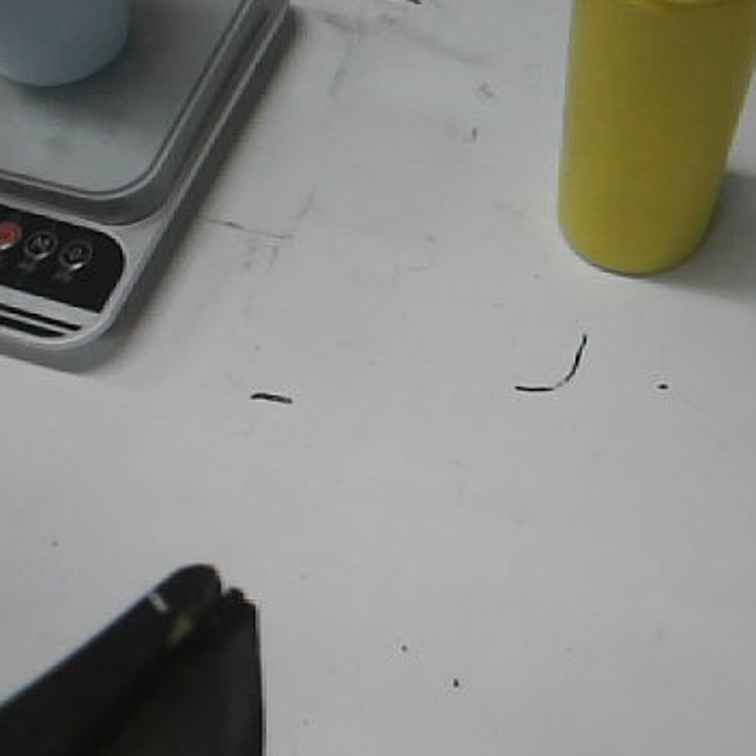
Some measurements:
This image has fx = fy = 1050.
the scale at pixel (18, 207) lateral displacement relative to the gripper - 8.0 inches left
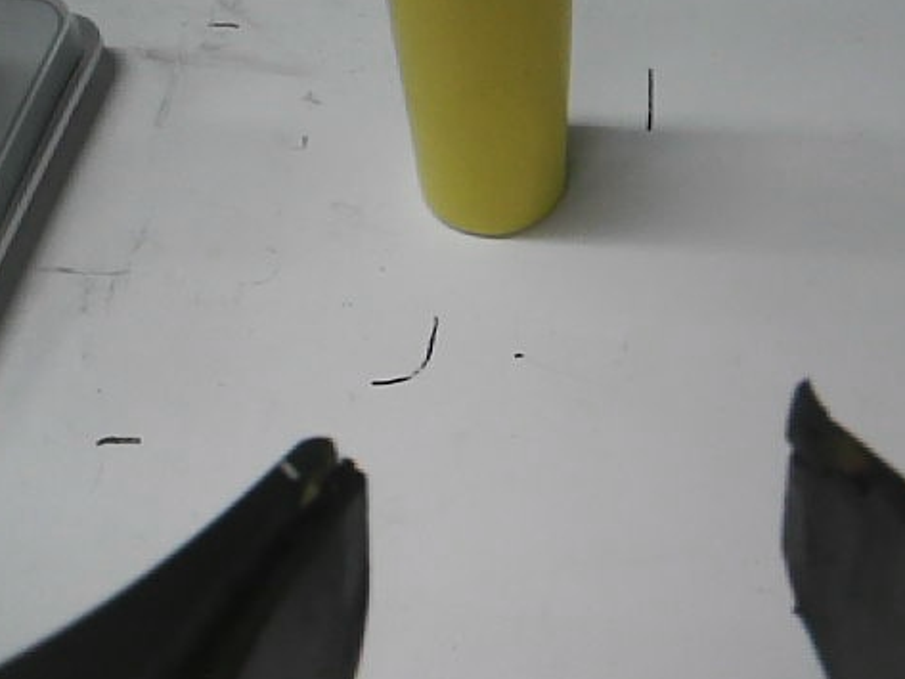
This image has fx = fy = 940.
the scale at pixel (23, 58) lateral displacement relative to the gripper - 8.8 inches left
